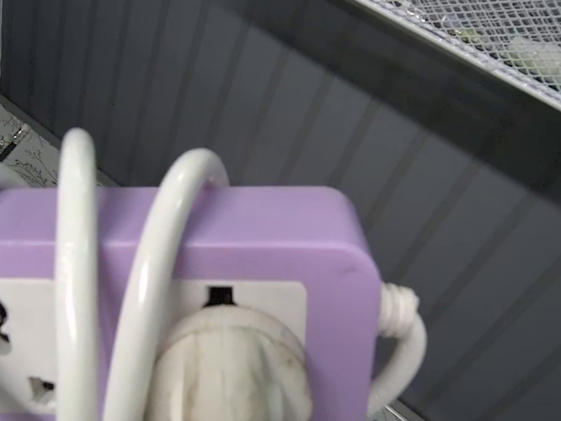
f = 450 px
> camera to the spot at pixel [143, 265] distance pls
Depth: 7.7 centimeters.
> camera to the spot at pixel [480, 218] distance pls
Depth: 47.0 centimeters.
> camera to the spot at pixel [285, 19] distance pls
Depth: 50.1 centimeters.
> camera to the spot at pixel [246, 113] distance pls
Depth: 55.5 centimeters.
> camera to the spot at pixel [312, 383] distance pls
Depth: 9.1 centimeters.
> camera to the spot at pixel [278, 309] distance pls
Depth: 8.5 centimeters.
